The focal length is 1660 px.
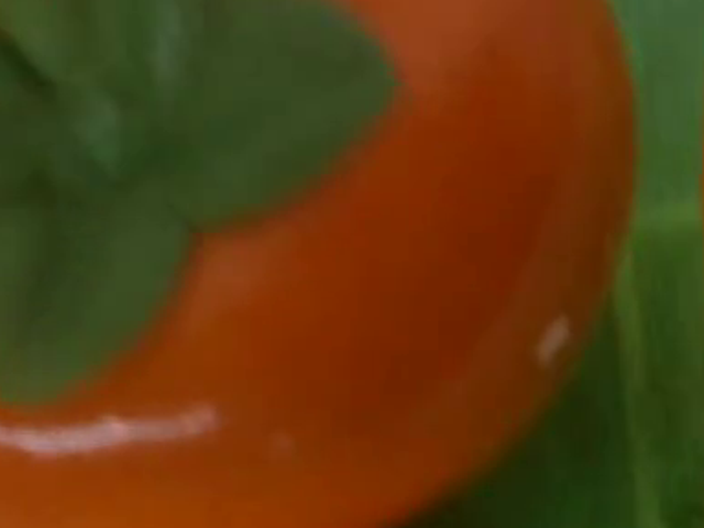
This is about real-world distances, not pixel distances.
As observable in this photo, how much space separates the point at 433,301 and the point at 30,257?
0.034 m

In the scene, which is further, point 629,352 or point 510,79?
point 629,352

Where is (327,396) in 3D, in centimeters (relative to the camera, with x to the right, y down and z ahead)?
(-0.2, 1.1, 14.3)

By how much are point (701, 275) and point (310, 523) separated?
64mm

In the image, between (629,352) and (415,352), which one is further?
(629,352)

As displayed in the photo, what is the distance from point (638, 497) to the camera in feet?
0.616

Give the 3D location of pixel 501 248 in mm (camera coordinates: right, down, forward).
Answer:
(13, -1, 145)

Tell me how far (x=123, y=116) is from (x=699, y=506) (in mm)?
82

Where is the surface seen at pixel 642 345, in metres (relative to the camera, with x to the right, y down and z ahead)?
(0.034, 0.009, 0.191)

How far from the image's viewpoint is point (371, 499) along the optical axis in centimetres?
15.0

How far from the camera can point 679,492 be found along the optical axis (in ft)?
0.614

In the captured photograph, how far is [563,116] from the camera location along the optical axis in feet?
0.485

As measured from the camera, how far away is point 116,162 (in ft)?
0.477

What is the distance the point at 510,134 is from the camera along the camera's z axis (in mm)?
145

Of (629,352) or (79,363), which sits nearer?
(79,363)

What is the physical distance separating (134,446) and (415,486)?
1.03 inches

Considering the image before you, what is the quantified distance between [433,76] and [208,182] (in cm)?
2.1

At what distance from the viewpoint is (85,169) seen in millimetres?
146

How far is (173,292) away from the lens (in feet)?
0.463

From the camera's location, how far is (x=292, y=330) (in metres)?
0.142
